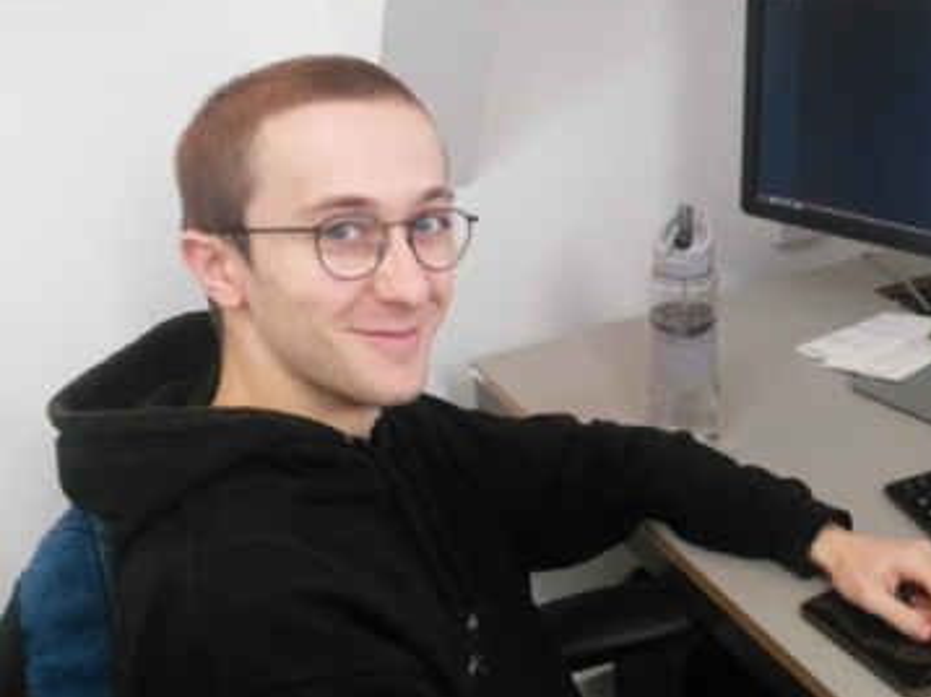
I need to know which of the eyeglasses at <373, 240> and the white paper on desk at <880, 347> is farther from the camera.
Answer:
white paper on desk
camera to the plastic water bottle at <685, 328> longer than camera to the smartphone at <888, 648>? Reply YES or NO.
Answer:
YES
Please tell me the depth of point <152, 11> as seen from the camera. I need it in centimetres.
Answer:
154.4
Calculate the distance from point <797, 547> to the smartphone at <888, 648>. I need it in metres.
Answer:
0.120
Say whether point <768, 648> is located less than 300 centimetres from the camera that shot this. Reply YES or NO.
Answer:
YES
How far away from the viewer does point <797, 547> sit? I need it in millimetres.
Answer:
1378
